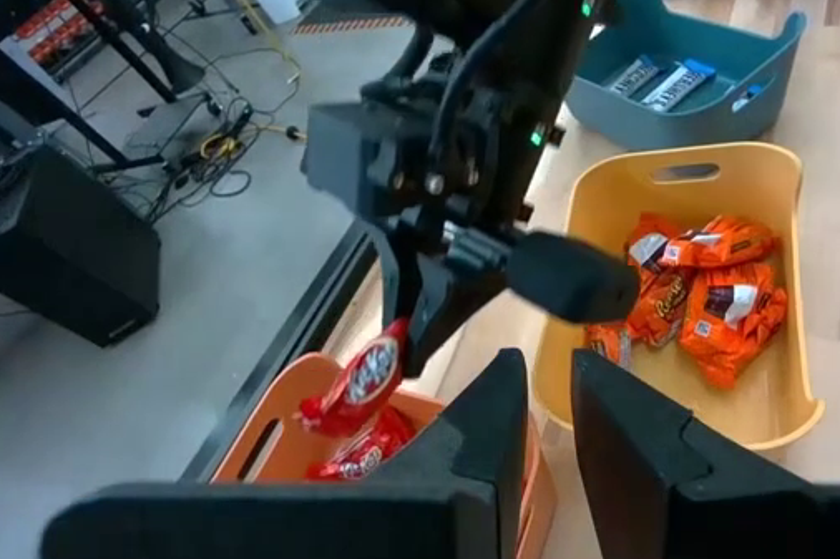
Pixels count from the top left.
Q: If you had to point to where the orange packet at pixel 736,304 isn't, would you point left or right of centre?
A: left
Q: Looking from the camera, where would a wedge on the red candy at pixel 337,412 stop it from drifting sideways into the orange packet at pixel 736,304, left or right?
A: right
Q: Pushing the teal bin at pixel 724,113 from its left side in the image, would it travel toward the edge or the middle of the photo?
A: the edge
